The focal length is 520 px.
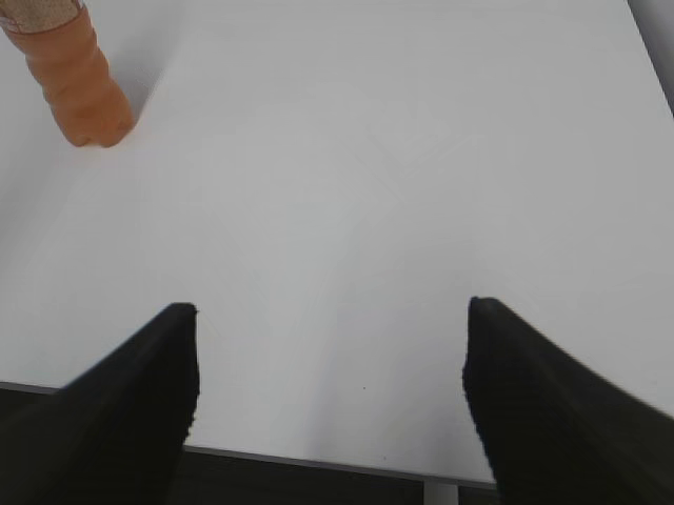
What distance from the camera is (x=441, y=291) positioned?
371mm

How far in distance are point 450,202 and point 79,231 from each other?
0.955ft

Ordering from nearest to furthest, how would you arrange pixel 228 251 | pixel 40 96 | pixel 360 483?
pixel 360 483 < pixel 228 251 < pixel 40 96

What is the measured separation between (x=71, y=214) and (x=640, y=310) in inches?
16.88

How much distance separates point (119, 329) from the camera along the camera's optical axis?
1.152 feet

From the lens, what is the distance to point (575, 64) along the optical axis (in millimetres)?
528

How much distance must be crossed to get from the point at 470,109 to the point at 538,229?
0.473 feet

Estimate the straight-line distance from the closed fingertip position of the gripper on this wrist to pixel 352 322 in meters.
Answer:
0.24

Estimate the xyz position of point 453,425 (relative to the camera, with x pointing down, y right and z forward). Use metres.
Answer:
(0.117, 0.069, 0.316)

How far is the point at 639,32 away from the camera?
1.957ft

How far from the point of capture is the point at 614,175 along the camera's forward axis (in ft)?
1.44

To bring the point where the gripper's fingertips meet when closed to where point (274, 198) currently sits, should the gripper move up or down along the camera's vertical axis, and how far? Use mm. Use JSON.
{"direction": "up", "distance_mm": 54}

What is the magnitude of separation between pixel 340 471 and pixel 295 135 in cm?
28.0

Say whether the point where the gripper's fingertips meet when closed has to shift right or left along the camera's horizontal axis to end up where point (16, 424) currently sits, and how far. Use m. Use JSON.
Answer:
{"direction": "left", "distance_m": 0.044}

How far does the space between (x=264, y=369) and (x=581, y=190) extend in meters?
0.29

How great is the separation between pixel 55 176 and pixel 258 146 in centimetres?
16.9

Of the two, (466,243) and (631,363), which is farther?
(466,243)

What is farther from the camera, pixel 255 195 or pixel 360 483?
pixel 255 195

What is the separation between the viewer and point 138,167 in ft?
1.44

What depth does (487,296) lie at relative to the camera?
1.209ft

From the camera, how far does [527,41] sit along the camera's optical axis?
0.55m

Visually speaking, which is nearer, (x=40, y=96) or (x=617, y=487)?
(x=617, y=487)

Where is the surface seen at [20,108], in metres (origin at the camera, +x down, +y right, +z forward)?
(-0.115, -0.295, 0.482)

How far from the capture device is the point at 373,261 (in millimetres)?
385

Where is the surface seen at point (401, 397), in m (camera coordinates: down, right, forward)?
(0.103, 0.039, 0.326)

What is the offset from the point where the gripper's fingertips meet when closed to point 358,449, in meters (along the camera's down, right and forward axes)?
(0.103, 0.013, 0.186)

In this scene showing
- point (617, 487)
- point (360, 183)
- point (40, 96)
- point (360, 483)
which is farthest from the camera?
point (40, 96)
